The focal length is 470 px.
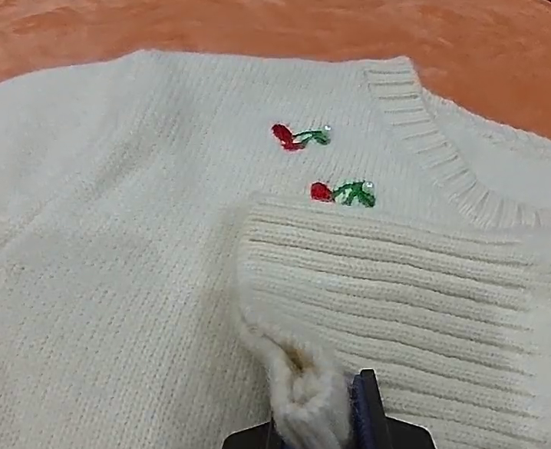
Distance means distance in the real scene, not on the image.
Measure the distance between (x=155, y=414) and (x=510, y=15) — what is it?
0.463m

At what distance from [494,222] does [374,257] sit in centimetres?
6.0

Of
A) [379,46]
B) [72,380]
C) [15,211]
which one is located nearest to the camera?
[72,380]

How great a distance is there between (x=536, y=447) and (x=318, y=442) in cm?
6.1

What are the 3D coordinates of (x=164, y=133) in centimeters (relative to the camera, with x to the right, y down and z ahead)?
(-4.0, -3.3, 16.7)

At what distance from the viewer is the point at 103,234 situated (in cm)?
13.4

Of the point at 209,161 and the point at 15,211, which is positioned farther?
the point at 209,161

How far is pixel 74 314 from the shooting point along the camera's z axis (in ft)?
0.377

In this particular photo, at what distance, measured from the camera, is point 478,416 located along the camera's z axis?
4.24 inches

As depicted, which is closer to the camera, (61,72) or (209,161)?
(209,161)

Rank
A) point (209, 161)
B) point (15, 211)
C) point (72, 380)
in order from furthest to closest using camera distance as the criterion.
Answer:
point (209, 161) → point (15, 211) → point (72, 380)

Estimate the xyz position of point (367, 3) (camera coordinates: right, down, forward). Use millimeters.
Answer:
(66, -168, 328)

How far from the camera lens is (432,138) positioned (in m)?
0.190

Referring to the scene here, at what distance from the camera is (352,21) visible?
29.4 cm

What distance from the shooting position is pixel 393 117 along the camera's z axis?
19.6 cm

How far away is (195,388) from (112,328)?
27mm

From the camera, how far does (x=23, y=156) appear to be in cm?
15.1

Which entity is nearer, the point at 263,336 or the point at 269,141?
the point at 263,336

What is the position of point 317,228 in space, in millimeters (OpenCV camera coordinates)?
(12, 1, 141)

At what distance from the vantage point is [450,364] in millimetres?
117

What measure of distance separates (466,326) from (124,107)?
14.1 centimetres

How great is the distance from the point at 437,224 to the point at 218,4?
21.8 centimetres

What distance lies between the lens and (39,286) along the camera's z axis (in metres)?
0.118
